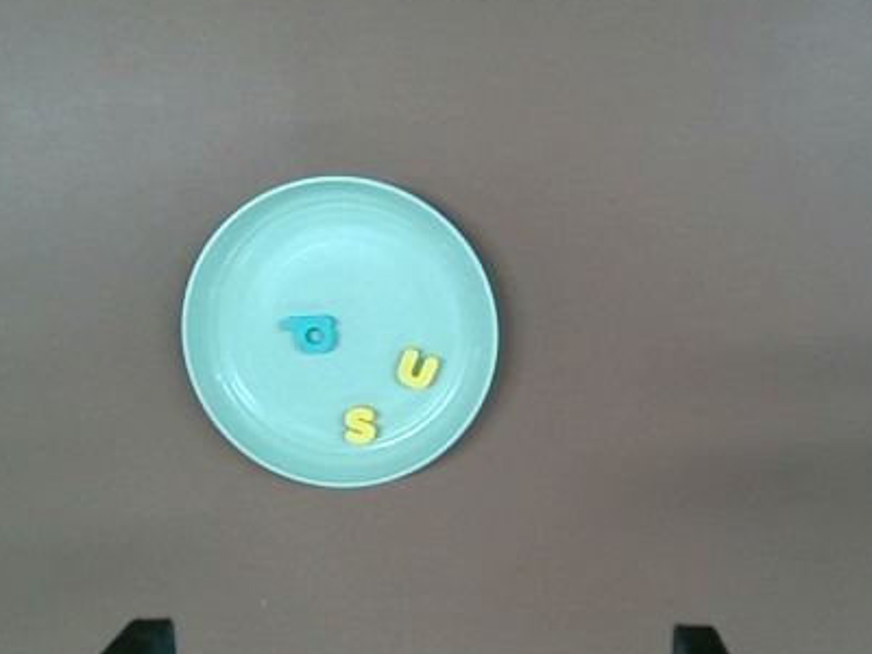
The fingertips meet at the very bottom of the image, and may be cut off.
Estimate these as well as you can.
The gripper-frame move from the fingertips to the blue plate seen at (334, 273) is 3.3 inches to the left, 2.2 inches up and 15.5 inches forward.
